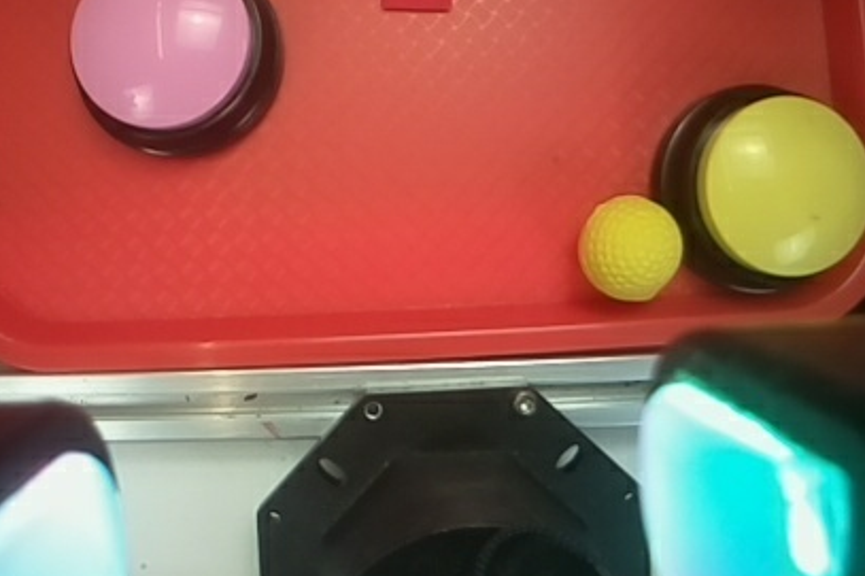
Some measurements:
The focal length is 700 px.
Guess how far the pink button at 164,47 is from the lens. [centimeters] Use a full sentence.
The pink button at 164,47 sits 25.9cm from the camera.
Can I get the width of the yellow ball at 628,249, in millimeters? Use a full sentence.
A grasp on the yellow ball at 628,249 requires a jaw opening of about 39mm.
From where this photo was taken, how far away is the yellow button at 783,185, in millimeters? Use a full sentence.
The yellow button at 783,185 lies at roughly 257mm from the camera.
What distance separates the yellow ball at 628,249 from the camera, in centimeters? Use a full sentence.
Relative to the camera, the yellow ball at 628,249 sits at a depth of 26.5cm.
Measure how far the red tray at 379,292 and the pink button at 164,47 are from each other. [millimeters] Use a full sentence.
The vector from the red tray at 379,292 to the pink button at 164,47 has a length of 127mm.
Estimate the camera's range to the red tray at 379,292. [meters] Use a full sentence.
Along the camera's viewing axis, the red tray at 379,292 is 0.289m out.
